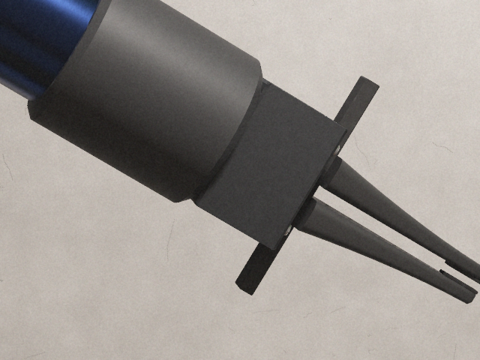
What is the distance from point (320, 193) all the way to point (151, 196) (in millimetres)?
84

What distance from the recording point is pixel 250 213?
2.426 ft

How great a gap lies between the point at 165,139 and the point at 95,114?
1.03 inches

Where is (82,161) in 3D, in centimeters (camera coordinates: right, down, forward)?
(-7.8, -0.9, 101.0)

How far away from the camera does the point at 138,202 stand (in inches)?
39.73

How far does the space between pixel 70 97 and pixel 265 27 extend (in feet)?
1.016

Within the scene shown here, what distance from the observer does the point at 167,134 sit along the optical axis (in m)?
0.720

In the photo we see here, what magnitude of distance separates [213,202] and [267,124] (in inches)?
1.35

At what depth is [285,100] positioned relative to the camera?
0.735 m

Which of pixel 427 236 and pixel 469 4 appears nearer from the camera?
pixel 427 236

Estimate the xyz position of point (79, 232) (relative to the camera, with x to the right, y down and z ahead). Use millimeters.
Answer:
(-79, 26, 1009)

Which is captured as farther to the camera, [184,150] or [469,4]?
[469,4]

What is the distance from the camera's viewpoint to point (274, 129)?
73.6 cm

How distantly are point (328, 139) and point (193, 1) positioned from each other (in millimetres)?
287

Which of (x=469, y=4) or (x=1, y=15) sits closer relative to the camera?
(x=1, y=15)

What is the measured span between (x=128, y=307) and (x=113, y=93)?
0.309 meters

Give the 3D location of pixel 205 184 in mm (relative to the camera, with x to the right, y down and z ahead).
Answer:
(-13, 1, 733)

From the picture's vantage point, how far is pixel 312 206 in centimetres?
75.3

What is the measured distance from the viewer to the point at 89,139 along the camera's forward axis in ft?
2.387

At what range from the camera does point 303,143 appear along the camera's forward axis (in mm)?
738

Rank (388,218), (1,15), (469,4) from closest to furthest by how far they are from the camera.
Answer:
1. (1,15)
2. (388,218)
3. (469,4)

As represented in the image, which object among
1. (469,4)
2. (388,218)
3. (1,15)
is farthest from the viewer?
(469,4)

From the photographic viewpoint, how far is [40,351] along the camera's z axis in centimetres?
100.7
